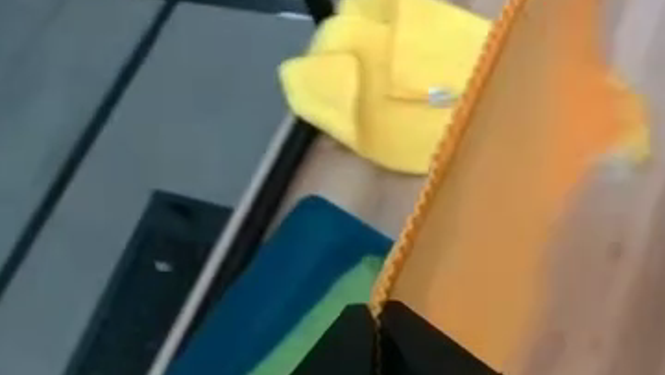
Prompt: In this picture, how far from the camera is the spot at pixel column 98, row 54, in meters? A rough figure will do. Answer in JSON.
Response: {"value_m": 2.20}

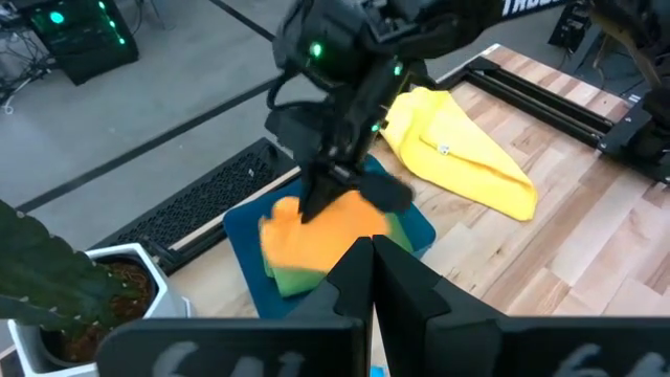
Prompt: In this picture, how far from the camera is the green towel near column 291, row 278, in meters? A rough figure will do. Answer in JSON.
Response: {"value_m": 0.46}

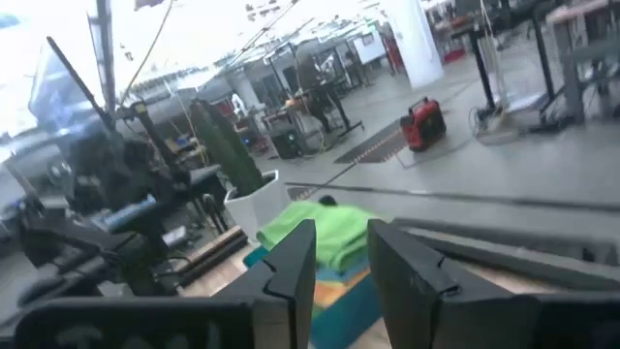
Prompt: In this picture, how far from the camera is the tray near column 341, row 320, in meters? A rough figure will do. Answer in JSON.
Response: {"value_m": 0.36}

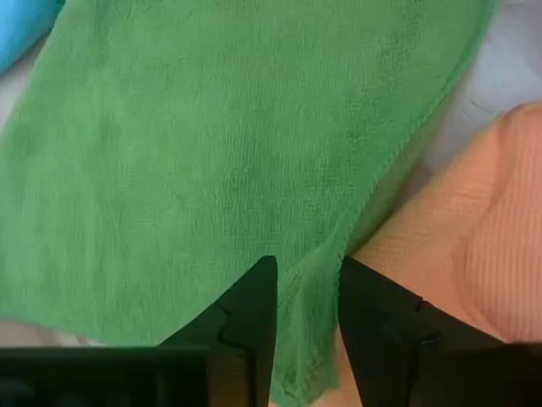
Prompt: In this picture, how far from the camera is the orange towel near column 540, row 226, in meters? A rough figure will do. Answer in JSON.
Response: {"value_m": 0.11}

